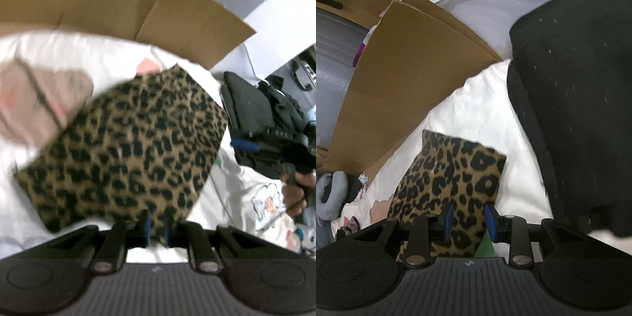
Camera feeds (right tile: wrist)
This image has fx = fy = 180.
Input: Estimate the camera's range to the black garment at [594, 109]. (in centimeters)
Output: 11.7cm
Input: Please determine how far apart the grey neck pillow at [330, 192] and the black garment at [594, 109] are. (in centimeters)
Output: 95.4cm
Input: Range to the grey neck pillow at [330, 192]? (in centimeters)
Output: 64.7cm
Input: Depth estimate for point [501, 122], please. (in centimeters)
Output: 22.4cm
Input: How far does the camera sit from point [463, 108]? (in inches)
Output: 11.2in
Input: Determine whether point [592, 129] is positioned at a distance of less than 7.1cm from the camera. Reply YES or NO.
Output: NO
